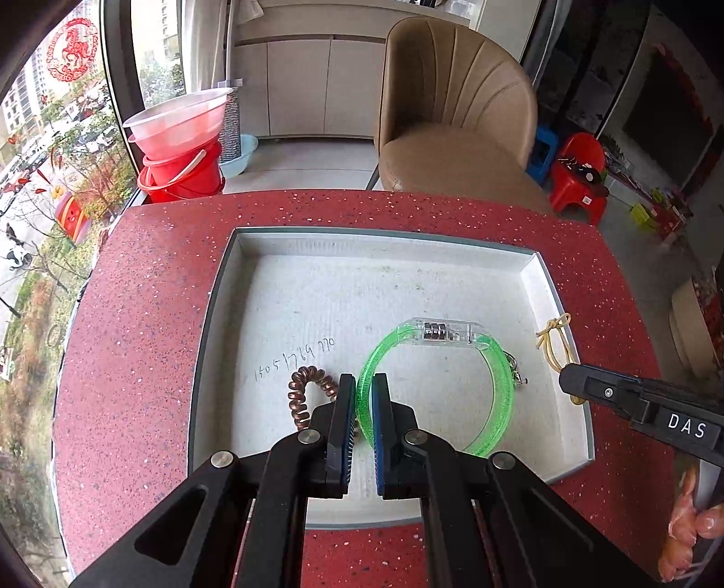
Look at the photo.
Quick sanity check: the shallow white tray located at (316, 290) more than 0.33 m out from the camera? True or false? false
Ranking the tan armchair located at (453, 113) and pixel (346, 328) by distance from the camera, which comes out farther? tan armchair located at (453, 113)
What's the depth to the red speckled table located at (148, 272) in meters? 0.221
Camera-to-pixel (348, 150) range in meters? 1.374
